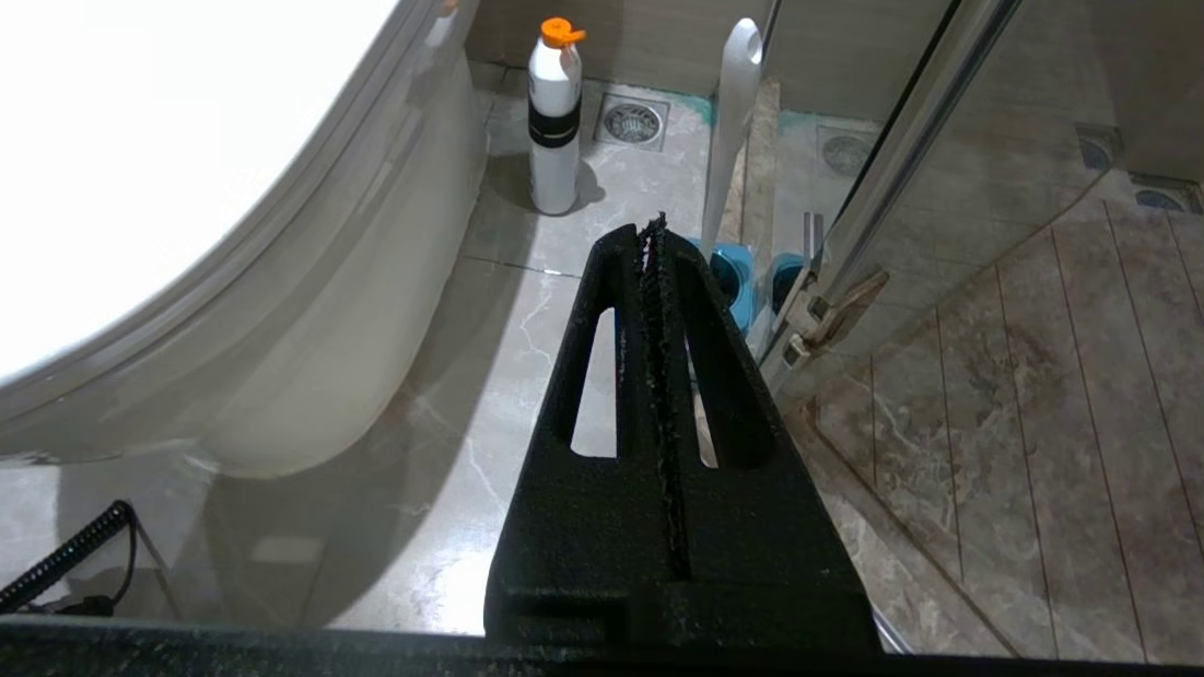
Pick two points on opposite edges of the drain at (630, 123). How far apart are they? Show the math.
True size ≈ 8.1 cm
Edges: (604, 123), (661, 123)
Size in the image = 661 - 604 = 57 px
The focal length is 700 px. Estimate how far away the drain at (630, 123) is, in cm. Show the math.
Depth = focal length × true size / size in the image = 700 × 8.1 / 57 = 99.5 cm
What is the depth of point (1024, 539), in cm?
66.7
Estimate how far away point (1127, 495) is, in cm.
69.5
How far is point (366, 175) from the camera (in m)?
0.466
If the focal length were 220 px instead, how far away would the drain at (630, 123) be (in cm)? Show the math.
Depth = focal length × true size / size in the image = 220 × 8.1 / 57 = 31.3 cm
